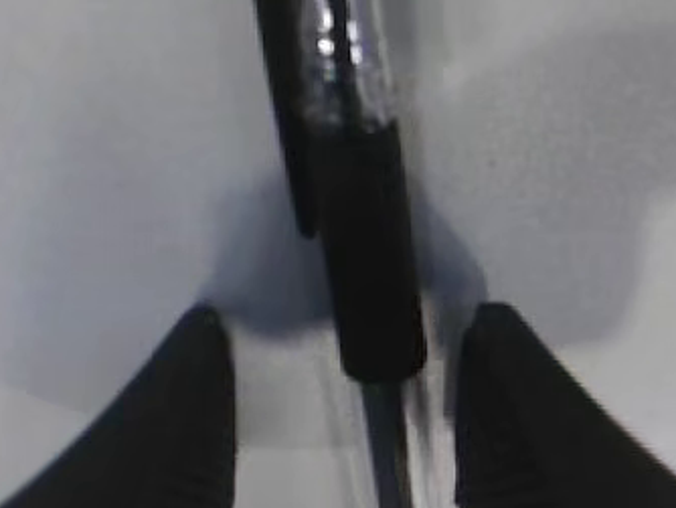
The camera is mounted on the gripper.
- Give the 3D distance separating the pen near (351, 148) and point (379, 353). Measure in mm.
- 26 millimetres.
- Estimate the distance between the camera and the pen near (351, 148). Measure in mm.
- 104 millimetres.
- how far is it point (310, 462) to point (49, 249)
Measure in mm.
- 43 millimetres.
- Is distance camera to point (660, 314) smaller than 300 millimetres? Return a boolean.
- True
